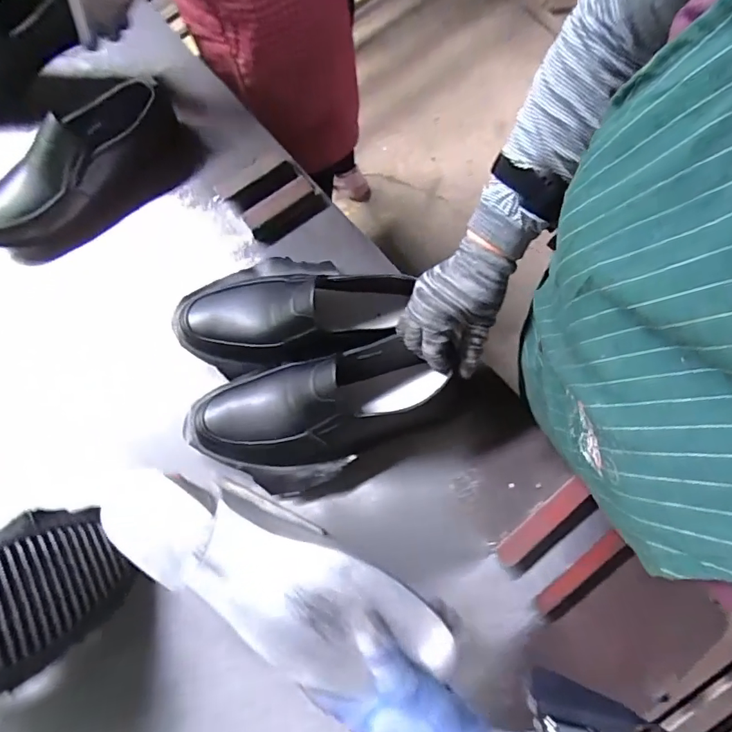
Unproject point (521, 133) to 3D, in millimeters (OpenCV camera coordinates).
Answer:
(129, -192, 400)

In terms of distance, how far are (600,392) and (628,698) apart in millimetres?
466

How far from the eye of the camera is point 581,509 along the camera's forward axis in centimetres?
52.1

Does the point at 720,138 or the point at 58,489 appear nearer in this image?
the point at 720,138

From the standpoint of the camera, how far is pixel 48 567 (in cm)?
45.9

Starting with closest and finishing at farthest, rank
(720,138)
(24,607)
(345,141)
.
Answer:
(720,138) < (24,607) < (345,141)

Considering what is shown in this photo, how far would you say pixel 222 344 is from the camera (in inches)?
21.72

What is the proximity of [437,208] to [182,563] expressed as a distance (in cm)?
137.0

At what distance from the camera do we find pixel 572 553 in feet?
1.712

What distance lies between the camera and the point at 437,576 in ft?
1.737

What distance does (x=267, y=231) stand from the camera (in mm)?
636

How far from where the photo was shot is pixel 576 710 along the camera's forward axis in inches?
13.06

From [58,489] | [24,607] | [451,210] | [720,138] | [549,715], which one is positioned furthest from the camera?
[451,210]

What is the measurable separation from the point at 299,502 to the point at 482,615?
232 mm

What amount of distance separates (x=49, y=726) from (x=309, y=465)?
0.370 m

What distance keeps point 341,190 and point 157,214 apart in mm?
884

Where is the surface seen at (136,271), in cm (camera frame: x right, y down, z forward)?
(-31.1, -12.8, 65.4)

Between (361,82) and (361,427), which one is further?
(361,82)

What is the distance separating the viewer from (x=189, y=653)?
0.519 m

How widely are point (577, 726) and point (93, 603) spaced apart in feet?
1.410

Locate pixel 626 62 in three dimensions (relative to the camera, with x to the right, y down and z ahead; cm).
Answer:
(18.1, -21.1, 33.5)

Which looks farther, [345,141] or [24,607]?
[345,141]

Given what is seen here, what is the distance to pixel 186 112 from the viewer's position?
68.3cm
